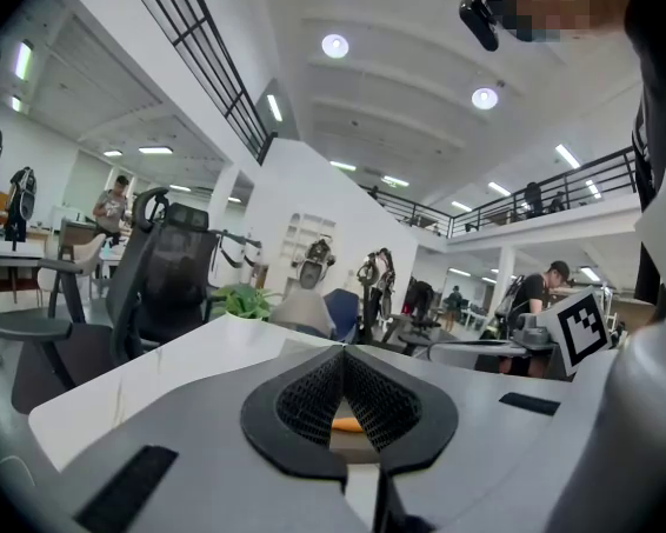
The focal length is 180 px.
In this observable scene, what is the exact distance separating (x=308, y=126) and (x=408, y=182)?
4.80 m

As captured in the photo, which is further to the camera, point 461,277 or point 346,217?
point 461,277

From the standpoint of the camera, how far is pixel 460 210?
23.273 feet

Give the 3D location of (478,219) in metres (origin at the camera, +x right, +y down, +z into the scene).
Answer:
(4.079, -1.292, 4.038)

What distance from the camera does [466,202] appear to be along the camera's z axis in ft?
21.14

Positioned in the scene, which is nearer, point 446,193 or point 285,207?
point 285,207

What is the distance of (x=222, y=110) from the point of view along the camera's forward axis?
2.05 meters

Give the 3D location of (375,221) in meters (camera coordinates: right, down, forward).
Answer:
(0.927, -0.965, 3.689)

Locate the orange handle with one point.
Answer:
(346, 426)

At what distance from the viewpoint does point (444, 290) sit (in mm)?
6389

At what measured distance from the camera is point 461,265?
601.4 cm

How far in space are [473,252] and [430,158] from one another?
147.95 inches

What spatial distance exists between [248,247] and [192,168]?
3175 mm

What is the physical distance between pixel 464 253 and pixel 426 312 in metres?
3.04

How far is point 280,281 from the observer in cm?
319.5

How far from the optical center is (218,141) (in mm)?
2128

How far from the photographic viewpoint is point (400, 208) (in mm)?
5522

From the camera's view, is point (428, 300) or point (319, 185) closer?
point (428, 300)
